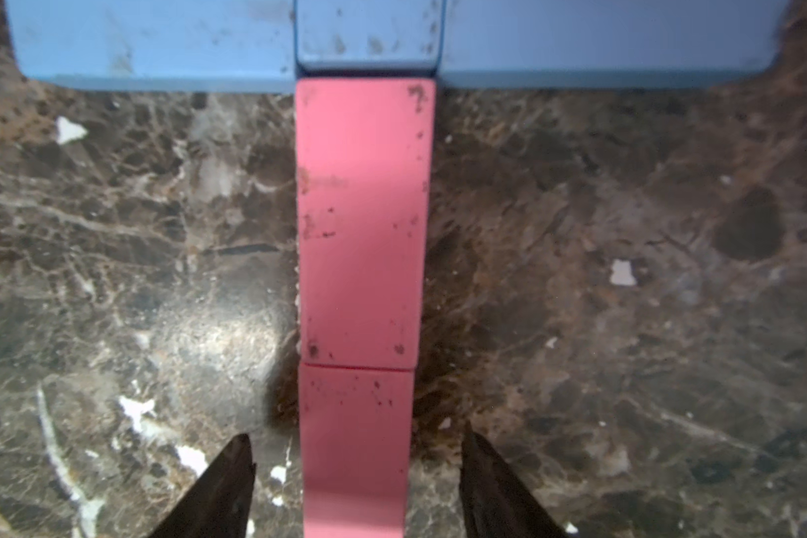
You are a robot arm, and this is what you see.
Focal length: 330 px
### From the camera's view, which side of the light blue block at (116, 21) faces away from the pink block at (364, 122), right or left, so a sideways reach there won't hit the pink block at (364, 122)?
left

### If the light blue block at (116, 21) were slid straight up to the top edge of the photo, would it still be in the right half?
no

